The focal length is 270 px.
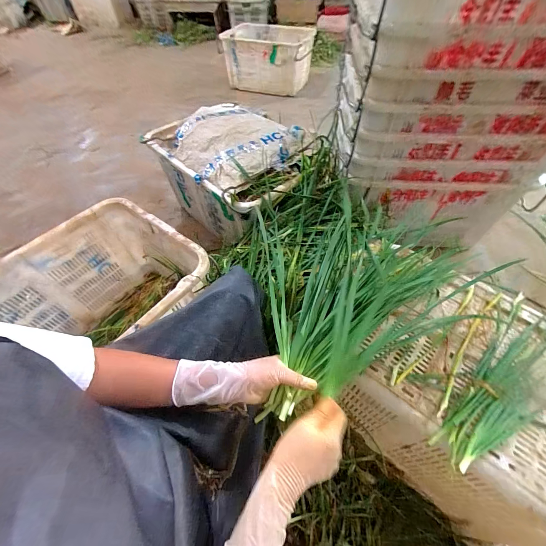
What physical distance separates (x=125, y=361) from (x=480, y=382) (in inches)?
24.37

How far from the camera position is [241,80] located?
1.82 m

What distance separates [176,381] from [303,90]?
209.1 cm

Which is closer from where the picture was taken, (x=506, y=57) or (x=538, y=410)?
(x=538, y=410)

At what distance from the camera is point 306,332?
0.45 metres

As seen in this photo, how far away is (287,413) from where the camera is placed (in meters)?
0.40

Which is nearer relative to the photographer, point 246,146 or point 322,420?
point 322,420

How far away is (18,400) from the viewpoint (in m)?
0.22

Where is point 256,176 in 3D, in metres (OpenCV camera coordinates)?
(-0.054, -0.312, 0.870)

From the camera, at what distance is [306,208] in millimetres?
831

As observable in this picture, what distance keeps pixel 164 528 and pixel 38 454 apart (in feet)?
0.46

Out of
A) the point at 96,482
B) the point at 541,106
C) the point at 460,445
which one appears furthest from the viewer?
the point at 541,106

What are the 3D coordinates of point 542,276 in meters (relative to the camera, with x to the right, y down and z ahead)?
(0.999, 0.014, 0.996)

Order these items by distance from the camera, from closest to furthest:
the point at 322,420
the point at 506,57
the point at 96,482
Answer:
1. the point at 96,482
2. the point at 322,420
3. the point at 506,57

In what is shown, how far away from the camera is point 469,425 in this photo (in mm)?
469

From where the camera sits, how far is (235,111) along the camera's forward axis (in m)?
1.06

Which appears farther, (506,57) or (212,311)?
(506,57)

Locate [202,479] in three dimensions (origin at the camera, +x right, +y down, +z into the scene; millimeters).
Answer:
(-109, 319, 416)

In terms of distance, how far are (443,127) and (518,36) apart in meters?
0.20

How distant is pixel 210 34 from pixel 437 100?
6.726 ft

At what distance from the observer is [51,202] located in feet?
4.53

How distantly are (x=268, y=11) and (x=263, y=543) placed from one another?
9.378 ft

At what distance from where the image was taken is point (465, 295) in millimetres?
622
